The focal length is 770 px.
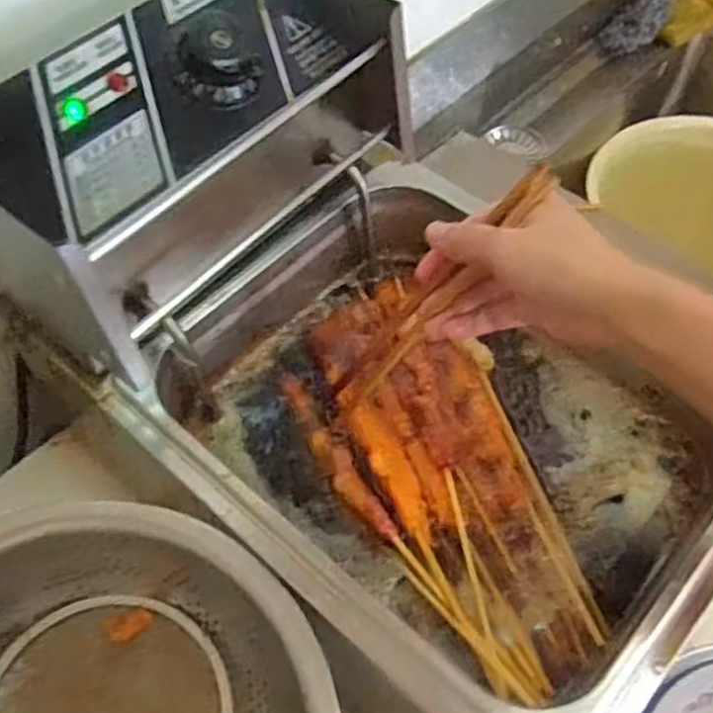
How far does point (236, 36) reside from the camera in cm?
44.8

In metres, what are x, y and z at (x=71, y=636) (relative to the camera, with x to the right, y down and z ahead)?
(-0.166, 0.163, 0.444)

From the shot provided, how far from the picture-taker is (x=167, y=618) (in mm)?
443

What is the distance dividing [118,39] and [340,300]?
0.226 m

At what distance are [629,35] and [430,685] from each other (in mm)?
930

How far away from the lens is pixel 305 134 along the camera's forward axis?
547 mm

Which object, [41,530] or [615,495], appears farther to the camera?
[615,495]

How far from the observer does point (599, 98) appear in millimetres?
1038

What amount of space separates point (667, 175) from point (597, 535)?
784 mm

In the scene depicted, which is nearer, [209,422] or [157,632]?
[157,632]

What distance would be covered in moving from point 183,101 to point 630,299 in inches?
10.64

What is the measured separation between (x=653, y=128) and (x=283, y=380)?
2.592 feet

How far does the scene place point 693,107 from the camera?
1.101m

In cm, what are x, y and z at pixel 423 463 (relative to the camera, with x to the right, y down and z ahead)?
(4.3, 6.8, 49.2)

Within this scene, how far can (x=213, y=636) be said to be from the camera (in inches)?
17.23

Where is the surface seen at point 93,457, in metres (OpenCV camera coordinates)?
(-0.207, 0.080, 0.605)

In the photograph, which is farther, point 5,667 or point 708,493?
point 708,493

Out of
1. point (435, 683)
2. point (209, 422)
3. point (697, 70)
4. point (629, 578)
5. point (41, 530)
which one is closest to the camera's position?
point (435, 683)

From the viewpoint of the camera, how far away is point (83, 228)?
405 mm

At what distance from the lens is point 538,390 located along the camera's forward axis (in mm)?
524

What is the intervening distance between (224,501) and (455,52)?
580 millimetres

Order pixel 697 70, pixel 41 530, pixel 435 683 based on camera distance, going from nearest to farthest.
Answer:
pixel 435 683 → pixel 41 530 → pixel 697 70

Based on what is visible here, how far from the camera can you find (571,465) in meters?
0.492
